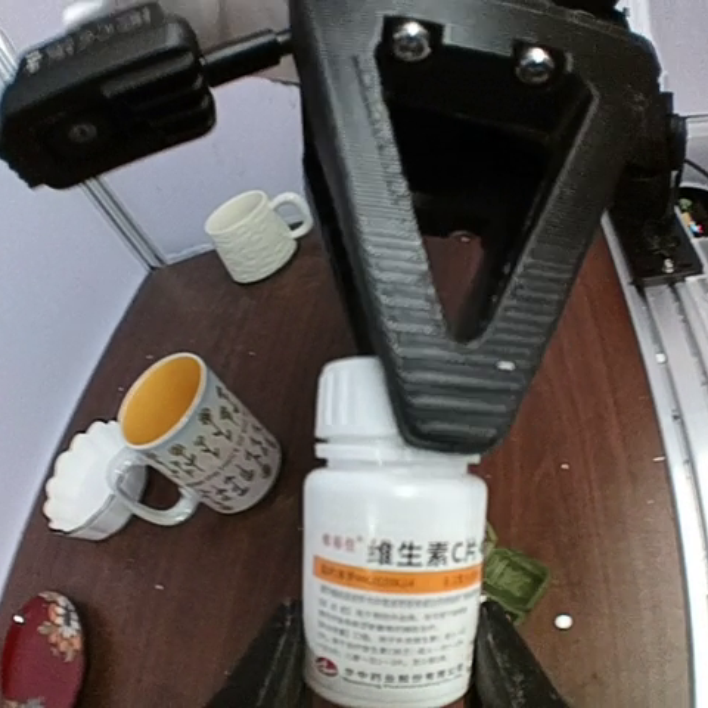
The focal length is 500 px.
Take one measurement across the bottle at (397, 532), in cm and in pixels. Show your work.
True size ≈ 3.0 cm
Endpoints: (305, 531), (485, 534)
Apparent size = √((485 - 305)² + (534 - 531)²) = 180 px
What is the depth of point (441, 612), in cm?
7.2
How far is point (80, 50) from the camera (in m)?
0.08
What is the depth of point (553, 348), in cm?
39.5
